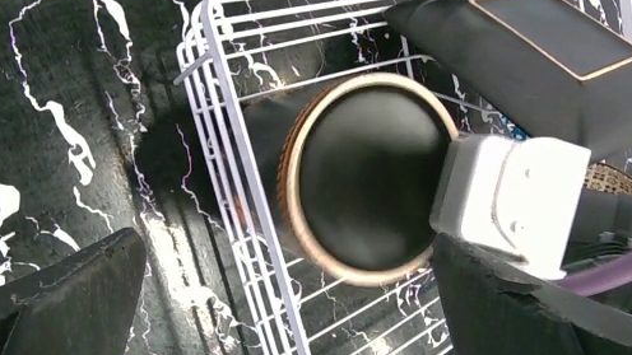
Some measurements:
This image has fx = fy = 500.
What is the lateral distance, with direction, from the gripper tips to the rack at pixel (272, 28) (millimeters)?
19 left
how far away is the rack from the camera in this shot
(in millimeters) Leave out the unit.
367
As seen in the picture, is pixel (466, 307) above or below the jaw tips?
below
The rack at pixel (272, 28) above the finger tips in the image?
yes
